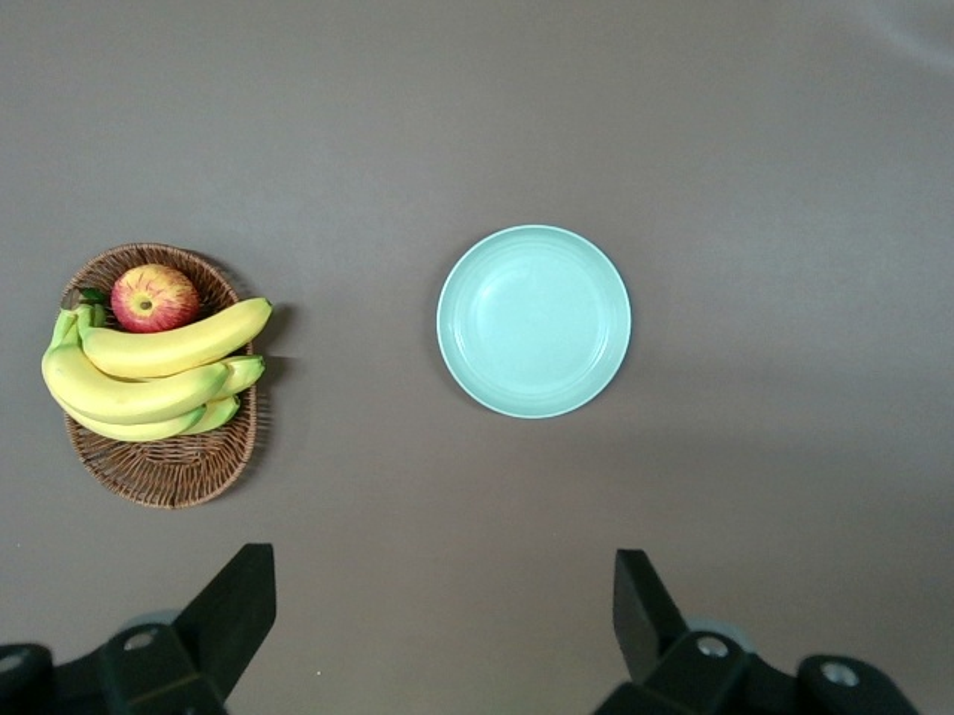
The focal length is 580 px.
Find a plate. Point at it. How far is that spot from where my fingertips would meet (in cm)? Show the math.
Where the fingertips would meet: pixel (445, 582), depth ≈ 16.4 cm
Plate: pixel (534, 319), depth ≈ 61.4 cm
Ahead = object depth - fingertip depth = 61.4 - 16.4 = 45.0 cm
Right of the fingertips ≈ 6.6 cm
Down from the fingertips ≈ -10.9 cm
Distance = sqrt(ahead^2 + right^2 + down^2) = sqrt(45.0^2 + 6.6^2 + (-10.9)^2) = 46.8 cm
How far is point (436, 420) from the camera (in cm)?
63.3
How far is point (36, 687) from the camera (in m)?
0.10
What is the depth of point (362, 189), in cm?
60.3
